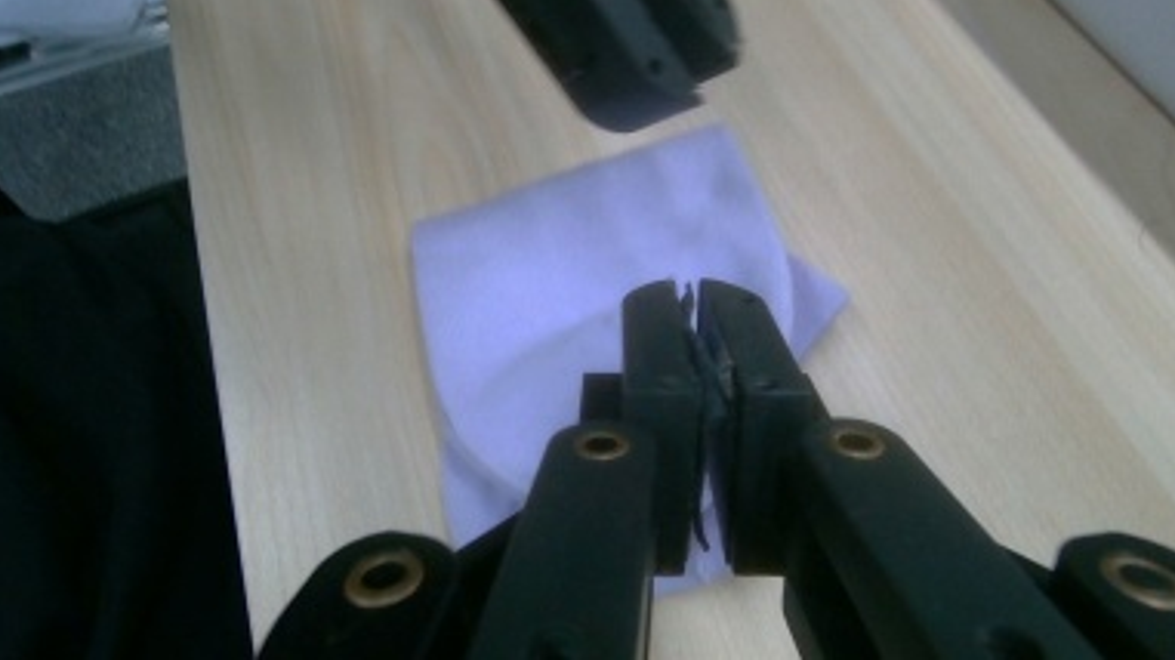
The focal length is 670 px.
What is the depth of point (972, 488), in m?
0.146
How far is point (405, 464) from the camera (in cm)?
15.2
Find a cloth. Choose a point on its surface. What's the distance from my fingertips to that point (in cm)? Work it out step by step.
Where the fingertips would meet: pixel (677, 328), depth ≈ 11.2 cm
Cloth: pixel (531, 260), depth ≈ 17.0 cm
Ahead = object depth - fingertip depth = 17.0 - 11.2 = 5.8 cm
Right of the fingertips ≈ -3.2 cm
Down from the fingertips ≈ -1.4 cm
Distance = sqrt(ahead^2 + right^2 + down^2) = sqrt(5.8^2 + (-3.2)^2 + (-1.4)^2) = 6.8 cm
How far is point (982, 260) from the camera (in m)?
0.170
